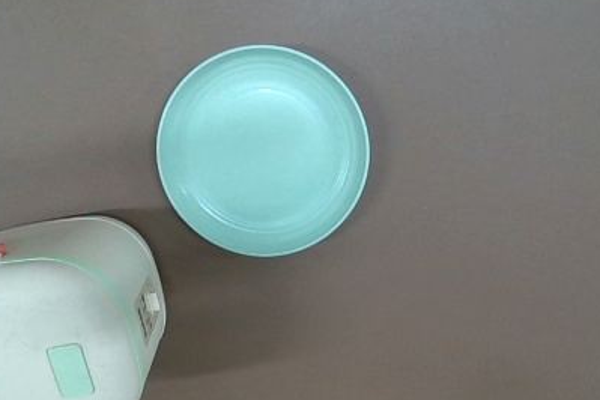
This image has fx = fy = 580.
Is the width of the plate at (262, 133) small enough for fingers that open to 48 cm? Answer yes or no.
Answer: yes
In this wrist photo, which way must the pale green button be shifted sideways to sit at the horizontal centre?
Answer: right
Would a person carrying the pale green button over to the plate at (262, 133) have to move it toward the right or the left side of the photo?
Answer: right
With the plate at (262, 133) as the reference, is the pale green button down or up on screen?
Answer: down
